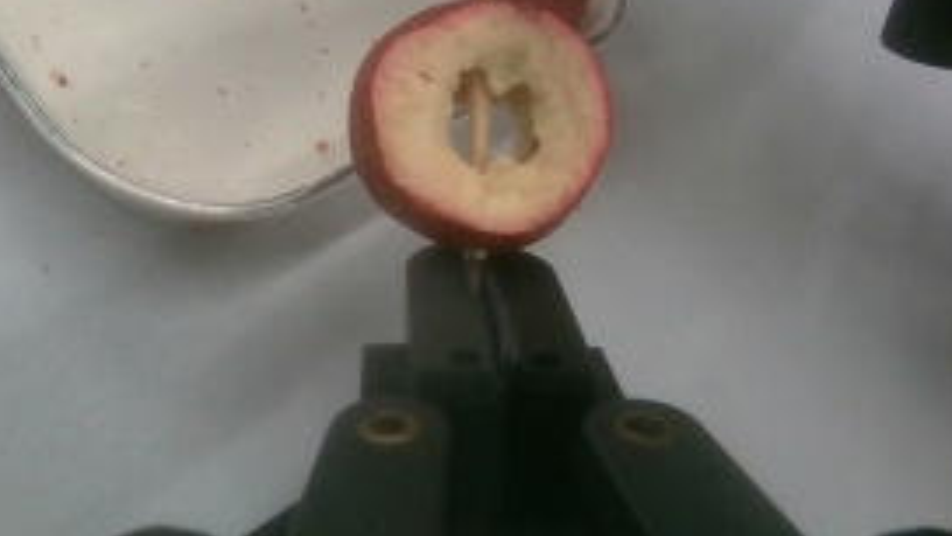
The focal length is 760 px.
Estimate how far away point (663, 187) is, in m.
0.20
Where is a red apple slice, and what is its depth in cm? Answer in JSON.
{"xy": [498, 208], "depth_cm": 8.8}
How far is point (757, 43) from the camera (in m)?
0.25
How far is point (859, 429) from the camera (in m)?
0.19
